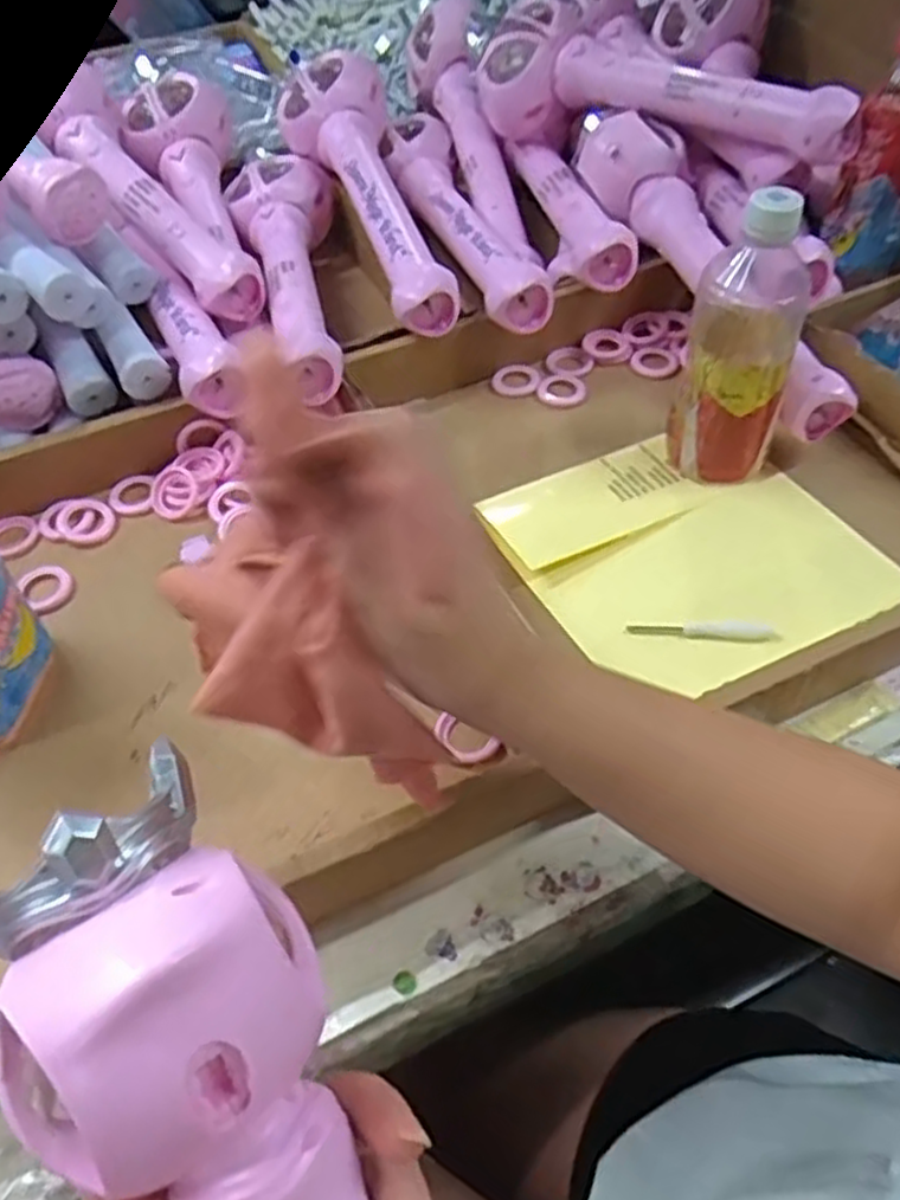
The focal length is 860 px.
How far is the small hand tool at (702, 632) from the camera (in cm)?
51.7
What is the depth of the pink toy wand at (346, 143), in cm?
69.1
